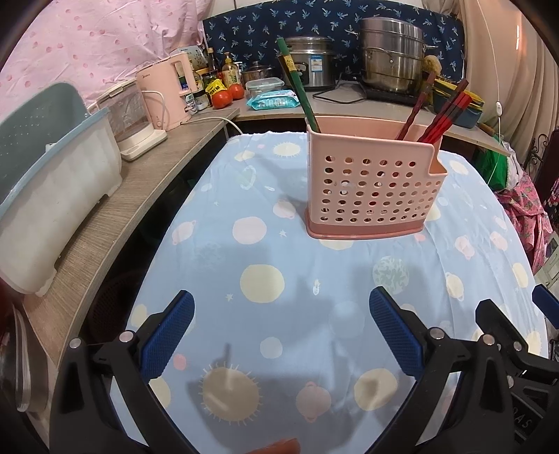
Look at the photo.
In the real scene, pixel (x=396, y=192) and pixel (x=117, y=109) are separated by 31.3 in, point to point.
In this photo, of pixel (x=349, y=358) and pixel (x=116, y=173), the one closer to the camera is pixel (x=349, y=358).
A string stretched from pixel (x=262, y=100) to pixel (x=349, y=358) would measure 28.6 in.
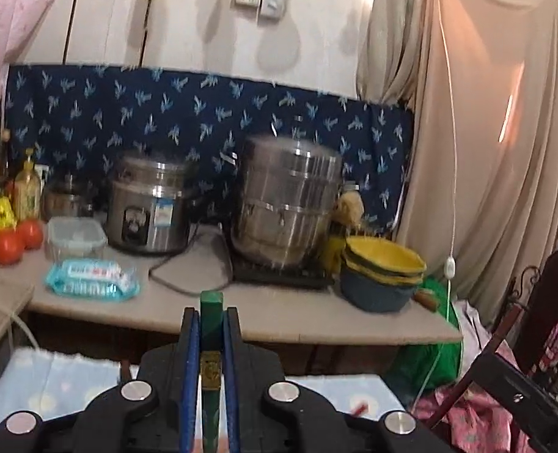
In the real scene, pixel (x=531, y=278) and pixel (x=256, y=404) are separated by 60.1 in, point to point.
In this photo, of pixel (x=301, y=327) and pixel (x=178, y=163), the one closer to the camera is pixel (x=301, y=327).
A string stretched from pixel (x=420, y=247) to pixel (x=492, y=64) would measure 28.9 in.
